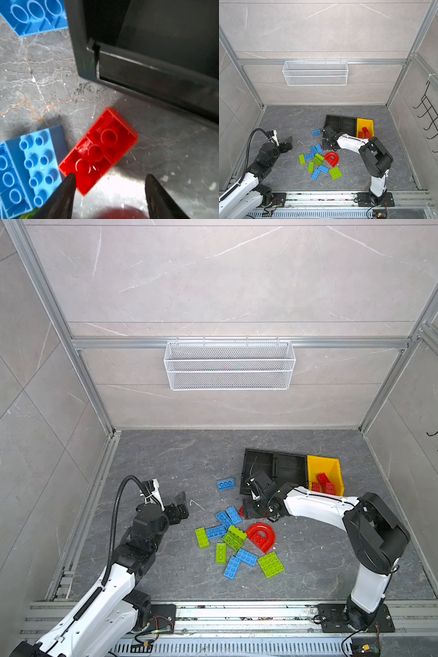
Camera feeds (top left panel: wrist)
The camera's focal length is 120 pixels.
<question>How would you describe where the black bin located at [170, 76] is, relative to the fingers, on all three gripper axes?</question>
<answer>3.1 centimeters right, 7.4 centimeters up and 0.0 centimeters forward, gripper frame.</answer>
